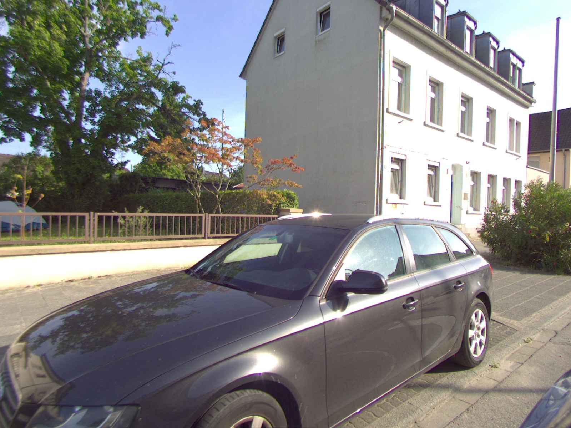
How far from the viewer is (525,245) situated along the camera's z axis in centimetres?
942

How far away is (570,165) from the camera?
91.7 feet

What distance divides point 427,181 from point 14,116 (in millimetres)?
18801

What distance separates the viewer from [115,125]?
653 inches

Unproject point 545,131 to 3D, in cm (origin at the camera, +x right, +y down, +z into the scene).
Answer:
(2187, -671, 3024)

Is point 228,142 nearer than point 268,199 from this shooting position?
Yes

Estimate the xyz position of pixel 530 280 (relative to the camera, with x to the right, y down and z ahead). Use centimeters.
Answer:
(512, 133, 754)

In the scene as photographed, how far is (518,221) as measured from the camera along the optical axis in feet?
33.4

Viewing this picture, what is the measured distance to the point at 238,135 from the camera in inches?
371

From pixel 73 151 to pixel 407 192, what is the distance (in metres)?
14.5

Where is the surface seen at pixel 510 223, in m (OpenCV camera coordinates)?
(6.57, 0.26, 10.48)

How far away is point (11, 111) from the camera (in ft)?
52.2

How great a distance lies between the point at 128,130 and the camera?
1897 cm

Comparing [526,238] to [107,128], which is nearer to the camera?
[526,238]

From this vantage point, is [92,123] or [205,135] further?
[92,123]

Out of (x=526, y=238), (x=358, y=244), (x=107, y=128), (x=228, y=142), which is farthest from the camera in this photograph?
(x=107, y=128)

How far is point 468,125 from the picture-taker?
1660cm

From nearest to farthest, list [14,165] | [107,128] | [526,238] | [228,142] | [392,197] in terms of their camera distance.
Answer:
1. [228,142]
2. [526,238]
3. [392,197]
4. [107,128]
5. [14,165]

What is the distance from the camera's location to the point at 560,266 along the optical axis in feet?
29.3

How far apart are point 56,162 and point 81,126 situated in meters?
2.02

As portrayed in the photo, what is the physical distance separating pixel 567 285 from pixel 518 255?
2.54m

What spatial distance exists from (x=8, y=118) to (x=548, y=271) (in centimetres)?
2113

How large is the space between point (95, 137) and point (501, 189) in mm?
20748
